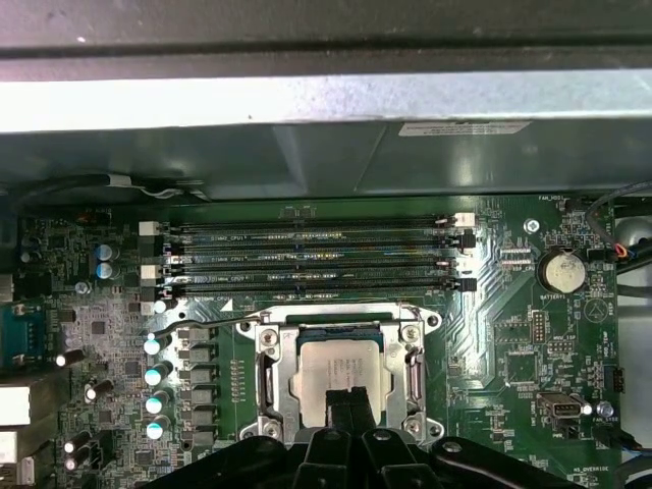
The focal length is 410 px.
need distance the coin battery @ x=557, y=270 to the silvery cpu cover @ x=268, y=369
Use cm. about 15.1 cm
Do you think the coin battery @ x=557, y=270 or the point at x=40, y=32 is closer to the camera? the point at x=40, y=32
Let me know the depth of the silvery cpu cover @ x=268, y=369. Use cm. about 19.9 cm
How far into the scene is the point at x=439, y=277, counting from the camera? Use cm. about 20.1 cm
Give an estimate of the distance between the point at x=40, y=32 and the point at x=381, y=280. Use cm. about 16.9 cm
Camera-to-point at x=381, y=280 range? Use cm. about 20.2 cm
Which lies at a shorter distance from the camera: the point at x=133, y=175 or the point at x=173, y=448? the point at x=133, y=175
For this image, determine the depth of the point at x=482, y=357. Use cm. about 20.4 cm
